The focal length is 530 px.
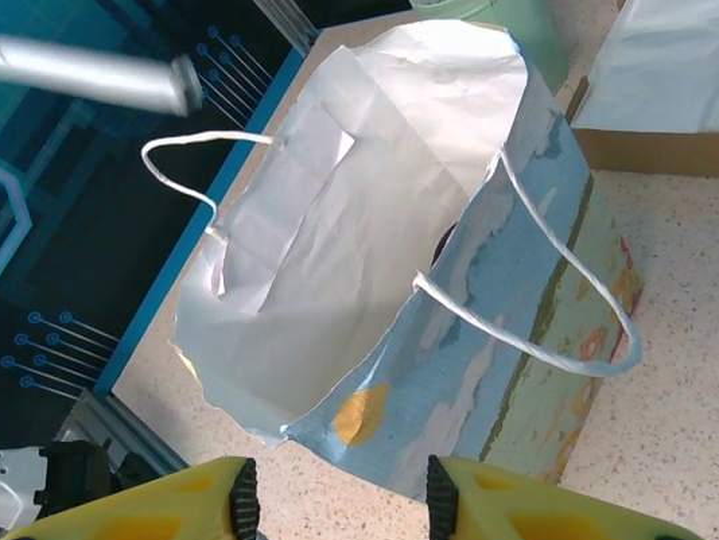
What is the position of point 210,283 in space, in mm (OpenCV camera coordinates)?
(-84, 8, 293)

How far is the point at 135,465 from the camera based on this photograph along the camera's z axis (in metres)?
0.631

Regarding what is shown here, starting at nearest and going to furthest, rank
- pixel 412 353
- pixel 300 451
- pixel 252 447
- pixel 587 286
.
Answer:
pixel 412 353 < pixel 587 286 < pixel 300 451 < pixel 252 447

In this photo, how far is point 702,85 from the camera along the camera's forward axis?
41.5 centimetres

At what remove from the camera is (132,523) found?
0.068 m

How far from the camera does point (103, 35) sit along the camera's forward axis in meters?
0.759

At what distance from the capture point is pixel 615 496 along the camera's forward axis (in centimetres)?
35.6

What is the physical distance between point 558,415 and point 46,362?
749 mm

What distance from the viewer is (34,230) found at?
0.737 meters

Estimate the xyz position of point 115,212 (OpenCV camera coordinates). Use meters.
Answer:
(-0.385, -0.091, 0.813)

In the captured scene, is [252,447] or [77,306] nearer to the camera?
[252,447]

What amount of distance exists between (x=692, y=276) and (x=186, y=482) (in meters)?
0.419

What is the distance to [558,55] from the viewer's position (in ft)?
1.774

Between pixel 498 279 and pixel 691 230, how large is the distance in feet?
0.789

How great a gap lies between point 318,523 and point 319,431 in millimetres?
318

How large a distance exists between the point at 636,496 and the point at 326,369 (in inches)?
8.66

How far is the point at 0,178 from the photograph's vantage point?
0.696 m

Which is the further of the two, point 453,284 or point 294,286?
point 294,286

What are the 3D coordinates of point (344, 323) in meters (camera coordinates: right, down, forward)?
(-0.011, 0.037, 0.365)

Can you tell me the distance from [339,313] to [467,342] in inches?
5.02

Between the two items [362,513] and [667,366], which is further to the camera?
[362,513]

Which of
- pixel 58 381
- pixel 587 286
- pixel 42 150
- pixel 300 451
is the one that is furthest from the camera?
pixel 58 381

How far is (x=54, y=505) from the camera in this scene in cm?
46.3
